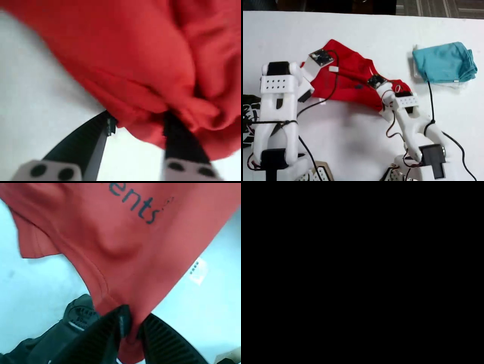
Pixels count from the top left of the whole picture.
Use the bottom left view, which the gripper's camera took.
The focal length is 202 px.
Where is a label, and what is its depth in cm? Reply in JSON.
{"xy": [81, 316], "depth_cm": 20.6}
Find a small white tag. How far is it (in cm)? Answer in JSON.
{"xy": [197, 270], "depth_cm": 20.8}
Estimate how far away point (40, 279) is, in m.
0.228
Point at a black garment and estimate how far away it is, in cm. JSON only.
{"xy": [39, 351], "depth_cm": 23.0}
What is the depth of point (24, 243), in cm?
21.0
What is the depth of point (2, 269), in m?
0.228
